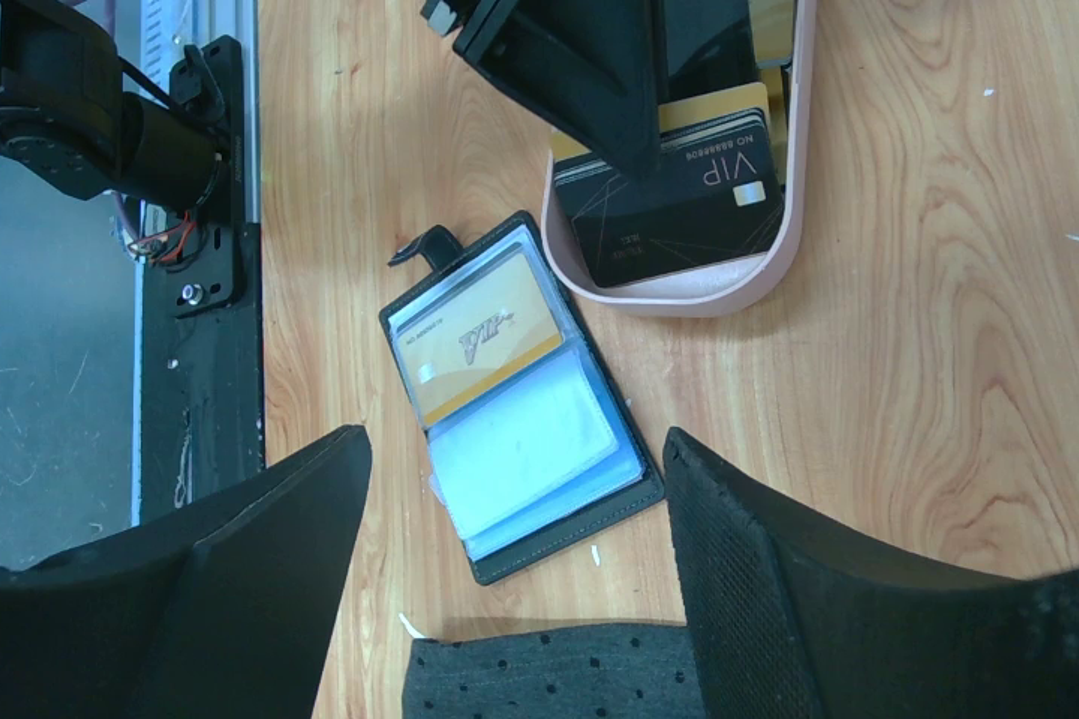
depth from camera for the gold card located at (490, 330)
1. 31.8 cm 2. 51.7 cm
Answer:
1.
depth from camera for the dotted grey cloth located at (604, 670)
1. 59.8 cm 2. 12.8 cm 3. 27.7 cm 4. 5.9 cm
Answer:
3.
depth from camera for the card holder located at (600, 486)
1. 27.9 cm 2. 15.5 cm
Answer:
1.
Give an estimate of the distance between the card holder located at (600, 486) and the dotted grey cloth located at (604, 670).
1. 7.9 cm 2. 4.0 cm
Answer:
1.
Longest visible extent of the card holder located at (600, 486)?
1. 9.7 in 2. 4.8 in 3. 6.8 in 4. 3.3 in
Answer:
3.
